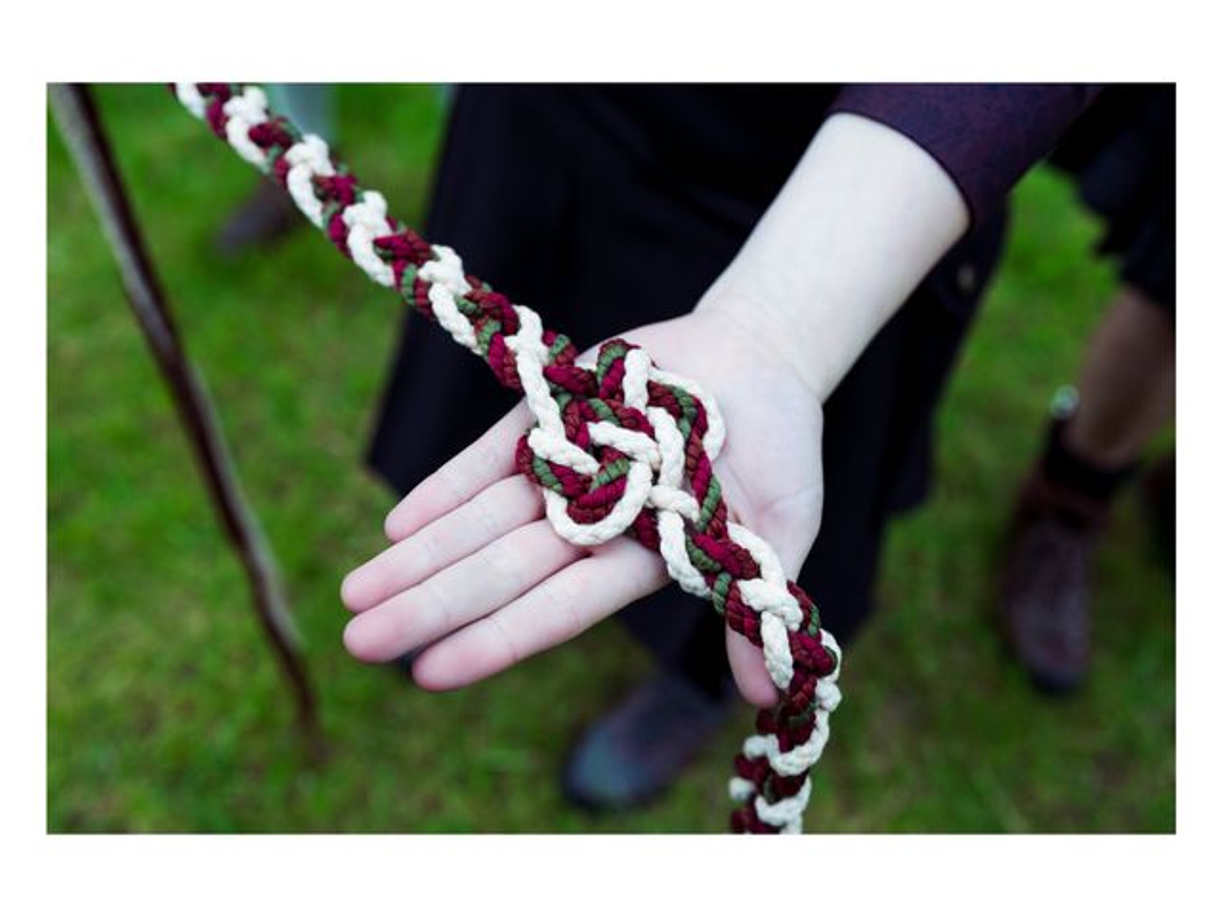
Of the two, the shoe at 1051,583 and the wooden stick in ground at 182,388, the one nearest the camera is the wooden stick in ground.
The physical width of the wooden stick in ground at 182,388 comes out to 0.02 m.
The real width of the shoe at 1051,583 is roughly 0.10 m.
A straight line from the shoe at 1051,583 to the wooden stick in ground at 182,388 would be 1.02 m long.
